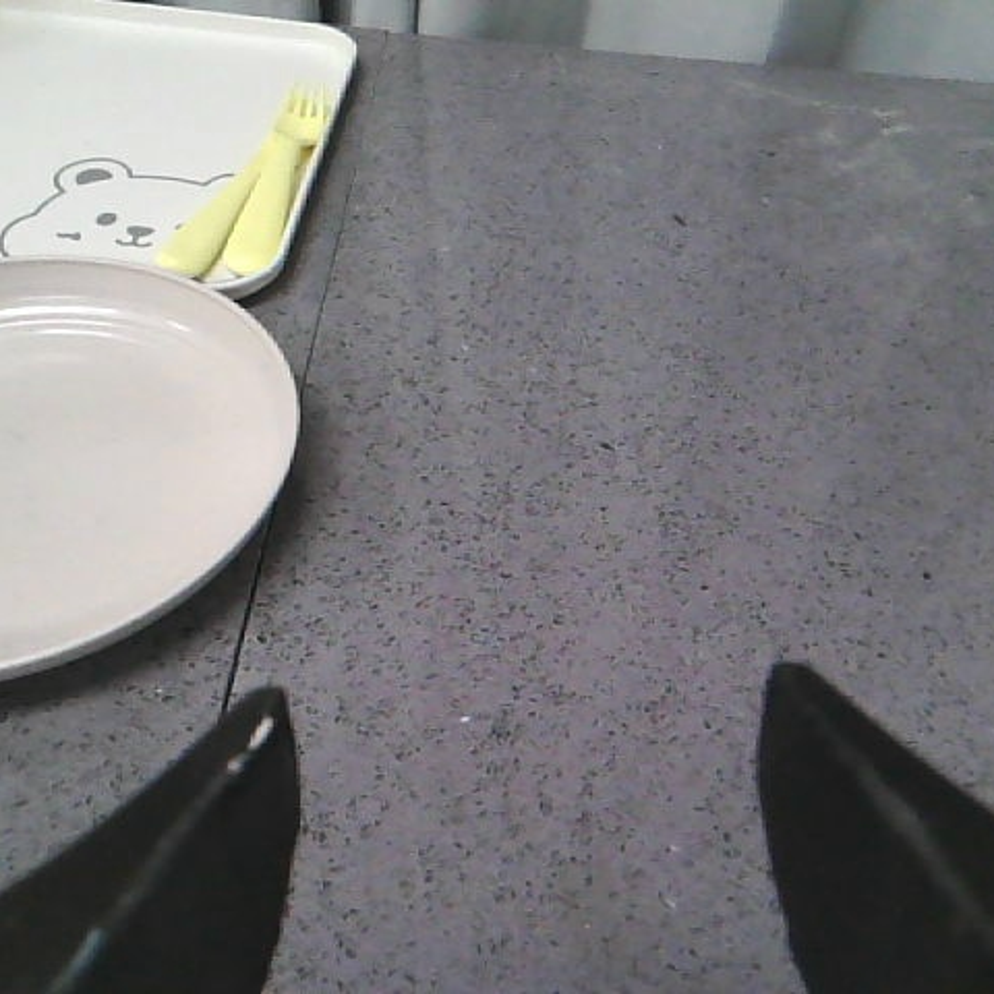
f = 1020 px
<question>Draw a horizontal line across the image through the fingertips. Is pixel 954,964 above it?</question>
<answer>no</answer>
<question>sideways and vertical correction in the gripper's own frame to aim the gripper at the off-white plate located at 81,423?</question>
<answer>17.0 cm to the left and 4.7 cm down</answer>
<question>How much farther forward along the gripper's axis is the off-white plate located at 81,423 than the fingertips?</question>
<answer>~26.9 cm</answer>
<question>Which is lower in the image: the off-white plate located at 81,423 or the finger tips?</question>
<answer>the finger tips</answer>
